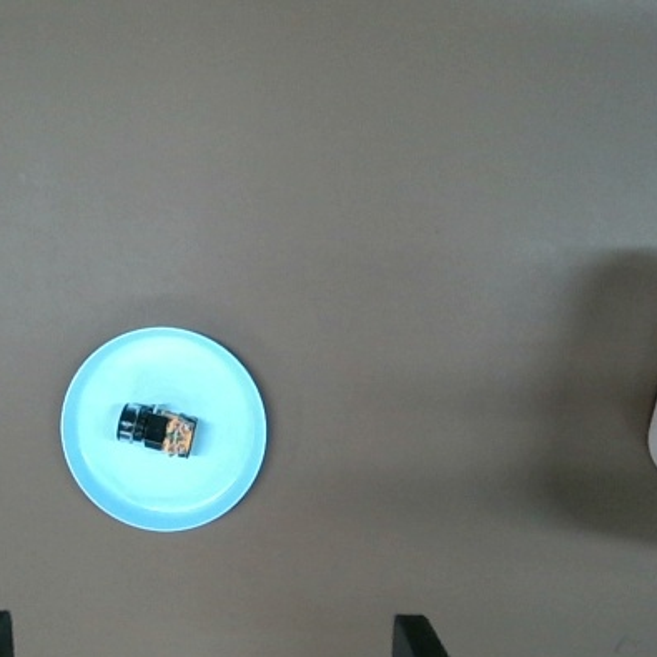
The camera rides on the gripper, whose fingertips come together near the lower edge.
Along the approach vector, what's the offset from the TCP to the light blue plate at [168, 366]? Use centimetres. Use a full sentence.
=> Moving straight along its axis, the tool tip reaches the level of the light blue plate at [168, 366] after 42.9 centimetres.
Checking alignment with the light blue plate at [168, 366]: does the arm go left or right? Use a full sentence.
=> To center on the light blue plate at [168, 366], the arm must translate left.
